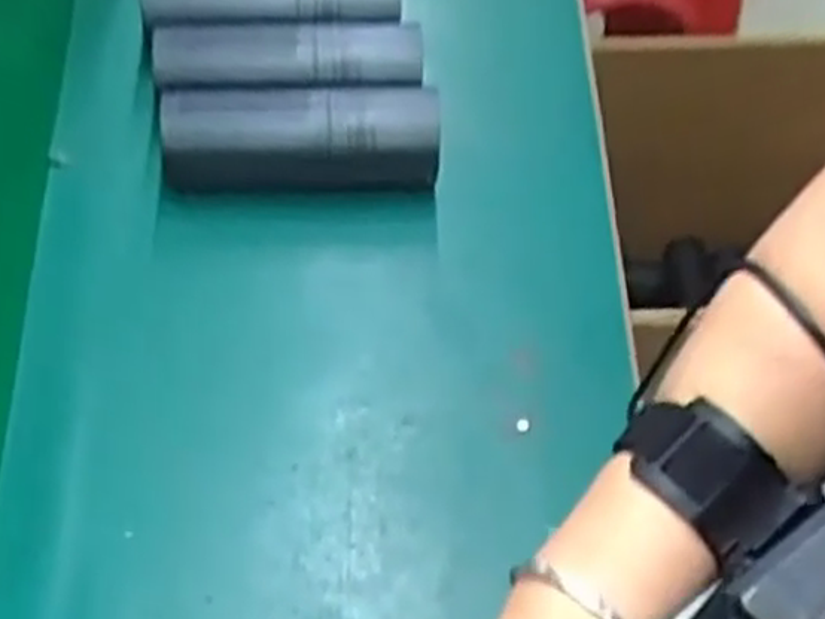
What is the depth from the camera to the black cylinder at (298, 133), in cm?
67.0
